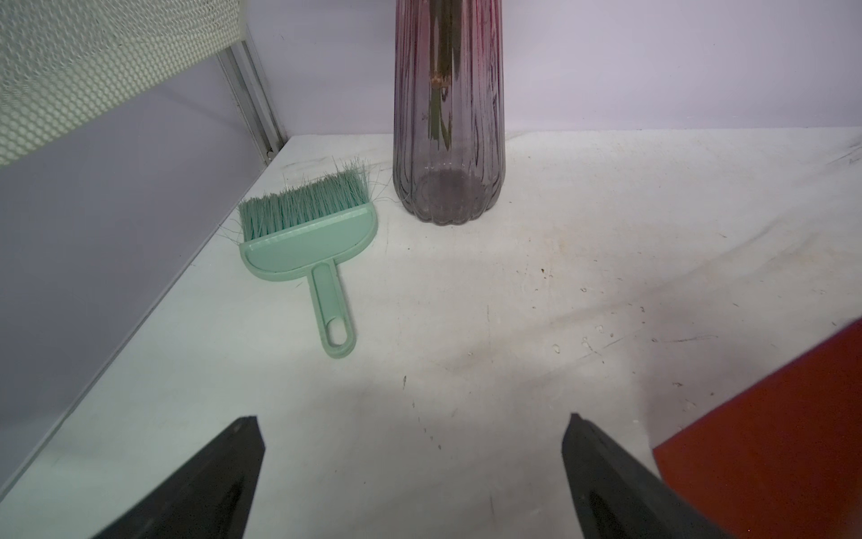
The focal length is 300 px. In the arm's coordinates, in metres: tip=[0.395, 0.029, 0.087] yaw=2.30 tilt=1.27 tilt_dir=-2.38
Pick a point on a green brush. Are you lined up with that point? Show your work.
Green brush: pixel (310, 227)
Going straight down, the gripper lands at: (436, 493)
Offset right in the image ≈ -0.109 m
Offset up in the image ≈ 0.186 m
Image right, in the arm's axes = (cos(yaw), sin(yaw)) = (cos(2.30), sin(2.30)) = (-0.666, 0.746)
Image up, in the arm's axes = (-sin(yaw), cos(yaw)) = (-0.746, -0.666)
Move = offset right × image right + offset up × image up = -0.109 × (-0.666, 0.746) + 0.186 × (-0.746, -0.666) = (-0.066, -0.205) m
New position = tip + move = (0.395, 0.029) + (-0.066, -0.205) = (0.329, -0.176) m
Distance to move = √((-0.066)² + (-0.205)²) = 0.215 m
Lined up (within 0.02 m)? 0.215 ≥ 0.02, so no
